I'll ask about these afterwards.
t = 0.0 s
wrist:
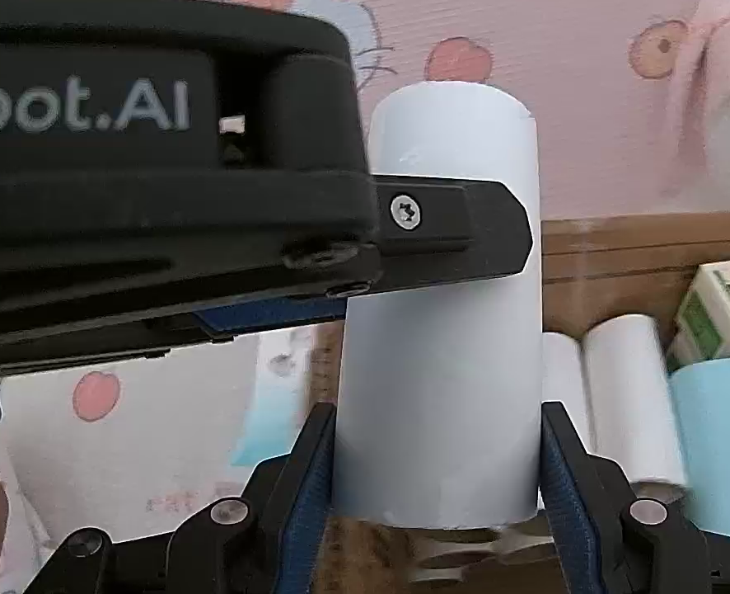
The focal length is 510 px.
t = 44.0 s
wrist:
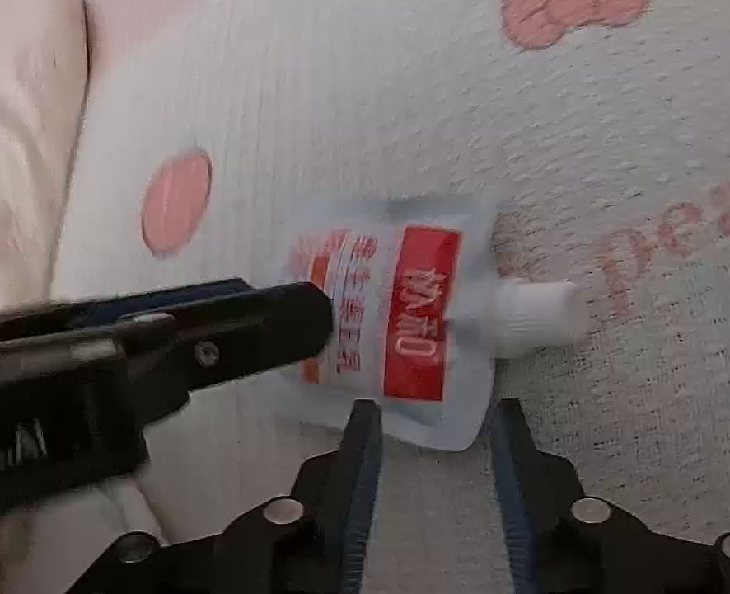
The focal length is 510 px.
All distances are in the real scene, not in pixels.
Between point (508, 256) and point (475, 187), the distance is 26 millimeters.
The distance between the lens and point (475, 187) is 151 millimeters.
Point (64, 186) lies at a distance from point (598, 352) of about 354 millimeters.
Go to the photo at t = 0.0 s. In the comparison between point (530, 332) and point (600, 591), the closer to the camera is point (600, 591).
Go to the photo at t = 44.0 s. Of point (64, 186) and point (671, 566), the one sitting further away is point (64, 186).
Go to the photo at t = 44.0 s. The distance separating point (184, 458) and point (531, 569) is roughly 168 millimeters.
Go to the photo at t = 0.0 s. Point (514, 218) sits 95 millimeters from the camera.
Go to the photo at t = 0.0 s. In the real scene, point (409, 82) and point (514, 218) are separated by 425 millimeters, point to point.
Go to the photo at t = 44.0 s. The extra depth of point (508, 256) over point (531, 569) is 71 millimeters.
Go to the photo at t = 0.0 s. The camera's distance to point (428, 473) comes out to 90 millimeters.
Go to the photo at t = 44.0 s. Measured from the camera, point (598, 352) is 120 millimeters away.
